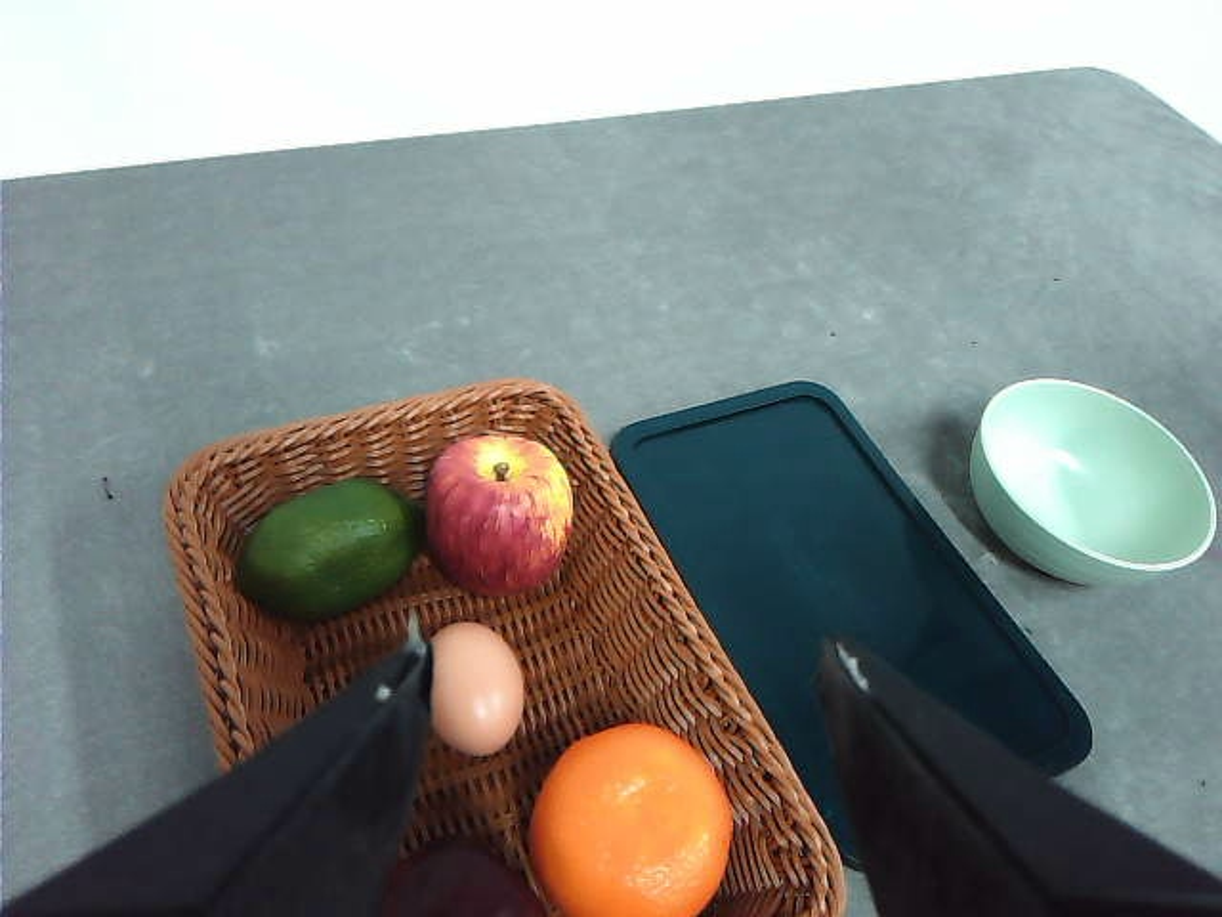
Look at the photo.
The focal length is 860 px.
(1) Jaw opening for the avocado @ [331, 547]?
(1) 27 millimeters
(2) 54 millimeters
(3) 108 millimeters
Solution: 2
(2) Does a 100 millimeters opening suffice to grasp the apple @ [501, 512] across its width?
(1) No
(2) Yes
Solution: 2
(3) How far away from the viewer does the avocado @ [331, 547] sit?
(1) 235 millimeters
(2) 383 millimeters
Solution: 2
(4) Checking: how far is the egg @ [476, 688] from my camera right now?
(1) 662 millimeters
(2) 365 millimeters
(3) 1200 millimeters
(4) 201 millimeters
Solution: 2
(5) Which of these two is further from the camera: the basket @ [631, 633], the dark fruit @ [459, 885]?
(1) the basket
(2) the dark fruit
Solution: 1
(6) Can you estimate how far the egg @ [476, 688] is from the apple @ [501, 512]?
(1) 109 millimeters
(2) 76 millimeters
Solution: 2
